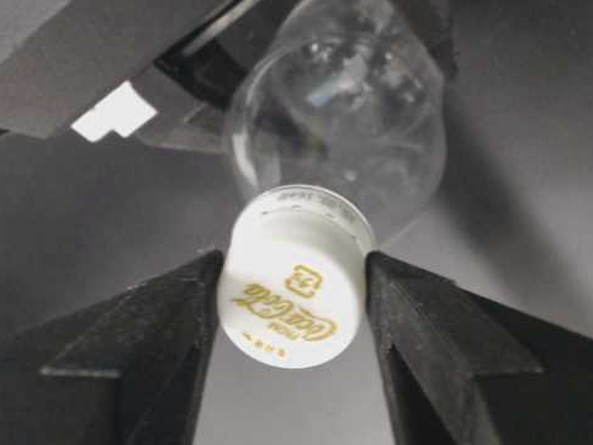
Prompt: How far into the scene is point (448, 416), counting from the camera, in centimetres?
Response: approximately 10.3 cm

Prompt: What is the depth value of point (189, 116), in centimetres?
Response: approximately 26.1 cm

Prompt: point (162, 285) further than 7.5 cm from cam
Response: yes

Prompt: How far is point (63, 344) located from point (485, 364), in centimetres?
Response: approximately 5.1 cm

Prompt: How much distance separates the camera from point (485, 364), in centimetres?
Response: approximately 9.1 cm

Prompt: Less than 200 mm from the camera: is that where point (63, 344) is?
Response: yes

